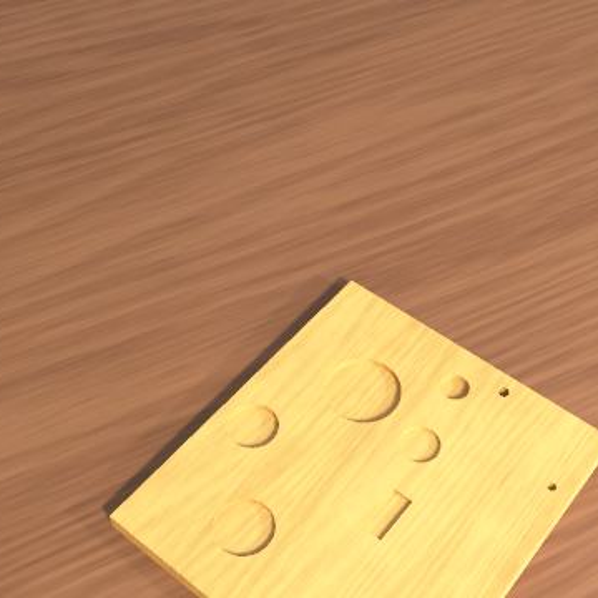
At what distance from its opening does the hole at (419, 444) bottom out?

about 0.4 centimeters

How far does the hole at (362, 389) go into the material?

about 0.5 centimeters

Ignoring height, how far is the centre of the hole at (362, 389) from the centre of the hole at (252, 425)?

about 6.9 centimeters

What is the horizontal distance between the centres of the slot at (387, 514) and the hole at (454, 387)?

about 9.3 centimeters

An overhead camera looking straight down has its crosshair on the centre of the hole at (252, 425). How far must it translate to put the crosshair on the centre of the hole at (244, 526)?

about 6.3 centimeters

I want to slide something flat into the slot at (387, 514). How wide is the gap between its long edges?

about 1.2 centimeters

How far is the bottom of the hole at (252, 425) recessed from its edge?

about 0.5 centimeters

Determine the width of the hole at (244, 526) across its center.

about 3.4 centimeters

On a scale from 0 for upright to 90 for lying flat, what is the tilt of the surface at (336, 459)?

about 90 deg

